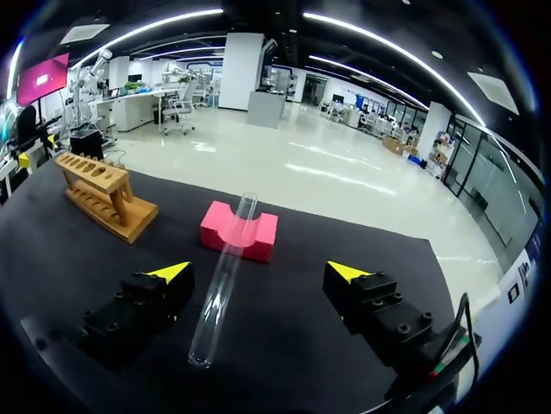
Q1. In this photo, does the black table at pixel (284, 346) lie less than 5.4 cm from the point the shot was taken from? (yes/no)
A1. No.

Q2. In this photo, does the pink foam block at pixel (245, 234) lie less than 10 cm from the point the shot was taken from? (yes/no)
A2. No.

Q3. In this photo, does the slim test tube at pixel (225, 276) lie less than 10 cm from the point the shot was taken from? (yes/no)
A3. No.

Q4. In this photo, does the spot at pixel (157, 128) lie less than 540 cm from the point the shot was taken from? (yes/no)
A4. Yes.

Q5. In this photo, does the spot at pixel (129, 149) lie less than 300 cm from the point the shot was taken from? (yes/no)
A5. Yes.

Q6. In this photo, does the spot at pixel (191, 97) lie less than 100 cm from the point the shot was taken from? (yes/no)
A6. No.

